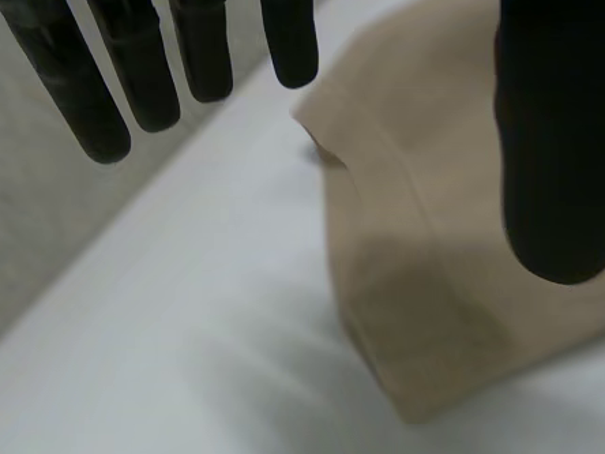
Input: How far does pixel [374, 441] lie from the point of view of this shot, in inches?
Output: 8.8 inches
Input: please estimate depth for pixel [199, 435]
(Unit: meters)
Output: 0.268 meters
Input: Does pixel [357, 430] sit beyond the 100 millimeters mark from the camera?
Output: yes
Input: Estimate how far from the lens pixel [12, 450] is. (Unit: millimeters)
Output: 357 millimeters
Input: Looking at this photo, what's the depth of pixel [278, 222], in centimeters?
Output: 37.2 centimeters
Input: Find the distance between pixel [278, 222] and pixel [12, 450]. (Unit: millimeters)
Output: 240 millimeters
